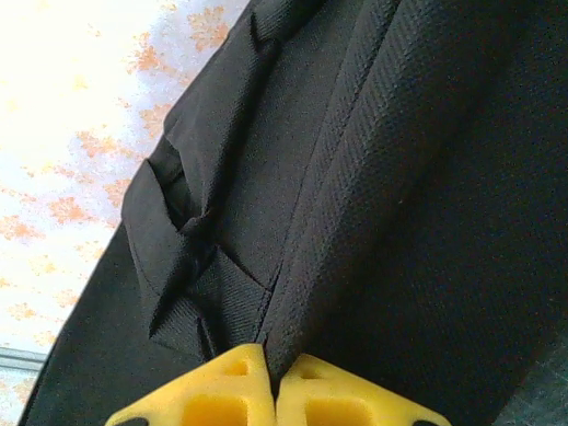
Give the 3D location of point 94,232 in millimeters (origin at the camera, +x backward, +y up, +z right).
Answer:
(-700, -32, -312)

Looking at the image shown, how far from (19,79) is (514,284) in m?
0.59

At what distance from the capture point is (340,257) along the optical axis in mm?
86

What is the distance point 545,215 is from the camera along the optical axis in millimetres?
110

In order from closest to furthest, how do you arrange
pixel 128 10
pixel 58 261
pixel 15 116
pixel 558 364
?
pixel 558 364
pixel 128 10
pixel 15 116
pixel 58 261

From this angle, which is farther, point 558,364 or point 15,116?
point 15,116

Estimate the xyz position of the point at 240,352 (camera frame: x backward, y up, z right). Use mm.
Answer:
(-87, -28, -9)

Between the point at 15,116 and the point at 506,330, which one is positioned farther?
the point at 15,116

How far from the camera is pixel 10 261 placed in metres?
0.71

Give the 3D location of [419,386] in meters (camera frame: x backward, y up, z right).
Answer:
(-0.111, -0.045, 0.035)

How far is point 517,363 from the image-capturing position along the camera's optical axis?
0.11 metres

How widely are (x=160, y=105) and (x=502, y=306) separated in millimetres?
538

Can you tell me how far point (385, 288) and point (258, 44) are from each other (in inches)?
6.47

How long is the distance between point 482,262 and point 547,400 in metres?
0.11

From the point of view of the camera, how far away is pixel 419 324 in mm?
110

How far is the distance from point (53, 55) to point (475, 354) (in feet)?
1.84

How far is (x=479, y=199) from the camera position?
0.11 meters

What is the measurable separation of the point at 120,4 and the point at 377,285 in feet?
1.64

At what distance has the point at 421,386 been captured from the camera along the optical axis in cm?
11.1

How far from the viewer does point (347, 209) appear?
8.6 centimetres

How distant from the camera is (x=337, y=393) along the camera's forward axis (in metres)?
0.07

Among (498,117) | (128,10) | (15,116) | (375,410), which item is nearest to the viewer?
(375,410)
